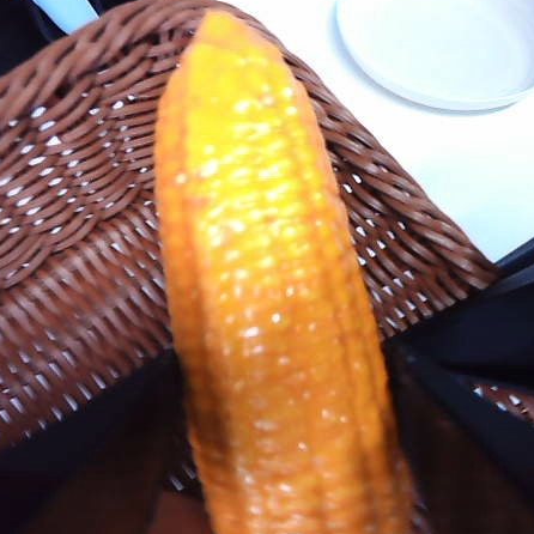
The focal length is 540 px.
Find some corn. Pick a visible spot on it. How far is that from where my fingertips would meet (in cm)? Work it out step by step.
Where the fingertips would meet: at (286, 360), depth ~ 13.3 cm
Corn: at (267, 299), depth ~ 12.9 cm
Forward = object depth - fingertip depth = 12.9 - 13.3 = -0.4 cm
Right of the fingertips ~ -0.4 cm
Down from the fingertips ~ -1.5 cm
Distance = sqrt(forward**2 + right**2 + down**2) = sqrt((-0.4)**2 + (-0.4)**2 + (-1.5)**2) = 1.6 cm
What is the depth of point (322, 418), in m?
0.130
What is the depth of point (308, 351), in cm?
13.0
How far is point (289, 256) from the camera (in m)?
0.130
